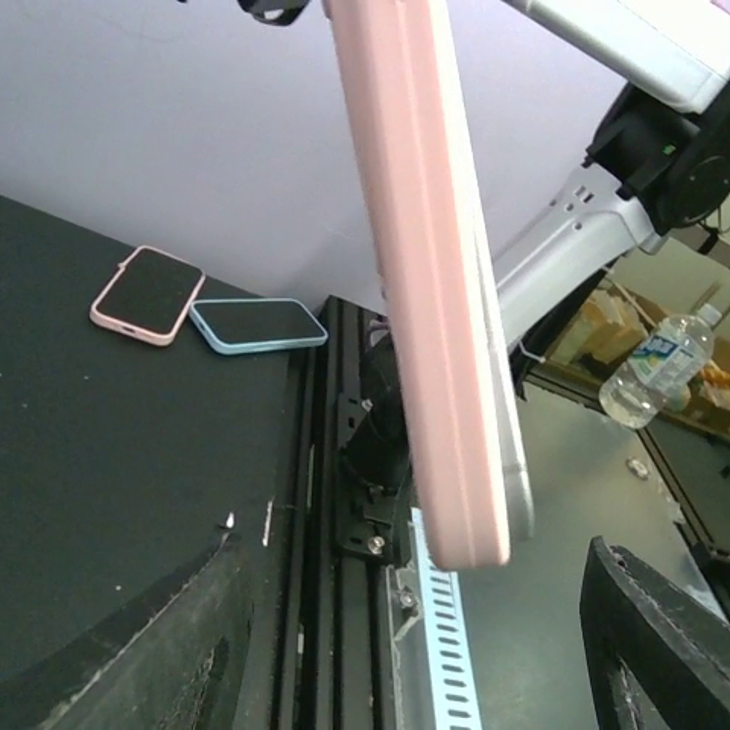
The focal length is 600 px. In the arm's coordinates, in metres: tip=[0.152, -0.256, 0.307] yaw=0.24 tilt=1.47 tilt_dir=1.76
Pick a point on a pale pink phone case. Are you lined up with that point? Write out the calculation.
Pale pink phone case: pixel (397, 60)
Spot straight below the gripper: (418, 575)
Error right in the image ≈ -0.034 m
Error up in the image ≈ 0.020 m
Image right, in the arm's axes = (cos(yaw), sin(yaw)) = (cos(0.24), sin(0.24)) = (0.971, 0.238)
Image up, in the arm's axes = (-sin(yaw), cos(yaw)) = (-0.238, 0.971)
Move = error right * image right + error up * image up = -0.034 * (0.971, 0.238) + 0.020 * (-0.238, 0.971) = (-0.038, 0.011) m
New position = tip + move = (0.152, -0.256) + (-0.038, 0.011) = (0.114, -0.245) m
Distance to move = sqrt((-0.038)^2 + 0.011^2) = 0.040 m
Lined up (within 0.02 m)? 0.040 >= 0.02, so no
